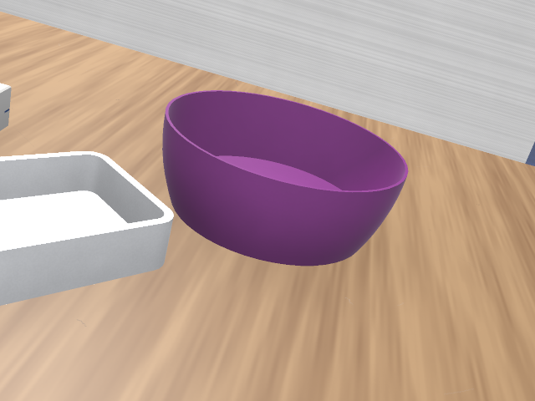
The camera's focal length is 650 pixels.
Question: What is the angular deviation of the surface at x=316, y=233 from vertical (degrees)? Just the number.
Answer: 13

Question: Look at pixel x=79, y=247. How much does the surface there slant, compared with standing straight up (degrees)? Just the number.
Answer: 0

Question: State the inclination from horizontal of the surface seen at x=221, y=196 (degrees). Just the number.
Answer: 81

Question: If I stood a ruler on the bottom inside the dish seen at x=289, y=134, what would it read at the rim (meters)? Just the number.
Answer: 0.037

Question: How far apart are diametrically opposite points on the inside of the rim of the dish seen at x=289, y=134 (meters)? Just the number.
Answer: 0.121

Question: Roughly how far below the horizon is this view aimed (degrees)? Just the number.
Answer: 24

